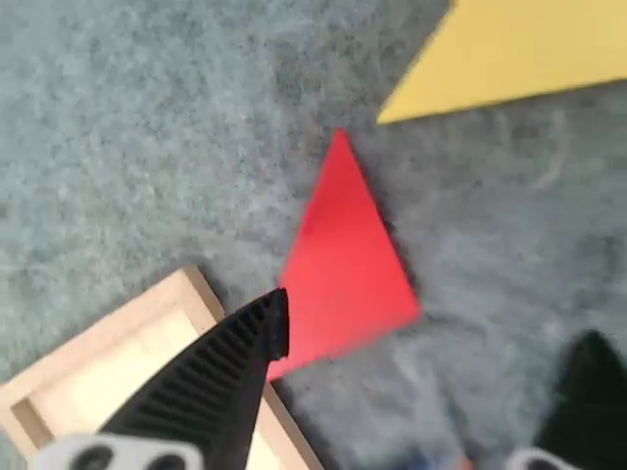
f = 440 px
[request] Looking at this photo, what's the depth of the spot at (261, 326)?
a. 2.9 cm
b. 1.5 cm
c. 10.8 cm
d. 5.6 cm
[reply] c
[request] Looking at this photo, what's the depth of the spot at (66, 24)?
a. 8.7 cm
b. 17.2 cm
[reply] b
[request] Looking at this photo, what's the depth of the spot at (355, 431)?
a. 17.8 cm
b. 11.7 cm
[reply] a
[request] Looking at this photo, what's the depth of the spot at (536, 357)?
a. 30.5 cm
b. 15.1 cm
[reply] b
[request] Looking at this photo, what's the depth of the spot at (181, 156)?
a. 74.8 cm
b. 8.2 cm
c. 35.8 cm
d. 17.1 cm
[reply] d
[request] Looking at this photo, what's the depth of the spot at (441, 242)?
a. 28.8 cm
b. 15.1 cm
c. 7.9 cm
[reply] b
